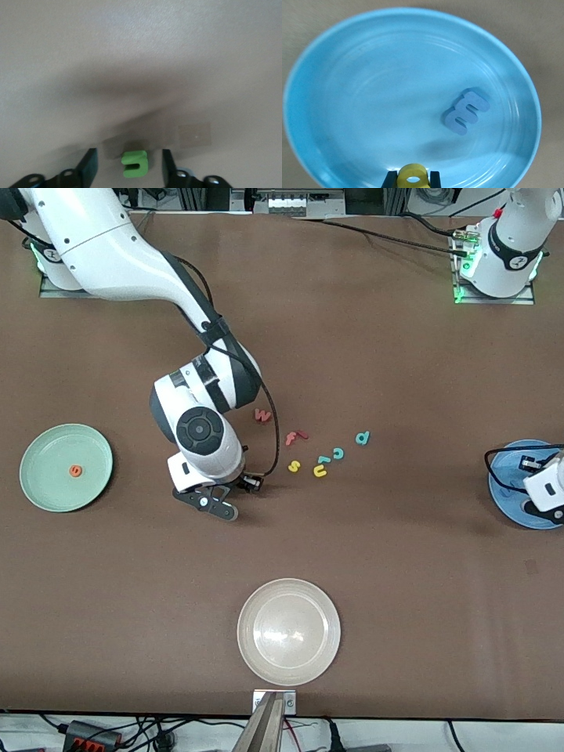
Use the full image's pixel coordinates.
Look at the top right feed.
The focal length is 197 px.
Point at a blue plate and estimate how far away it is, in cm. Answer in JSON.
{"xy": [363, 111], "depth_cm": 16.7}
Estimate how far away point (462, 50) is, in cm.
13.6
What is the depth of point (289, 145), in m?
0.196
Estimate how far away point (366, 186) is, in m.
0.201
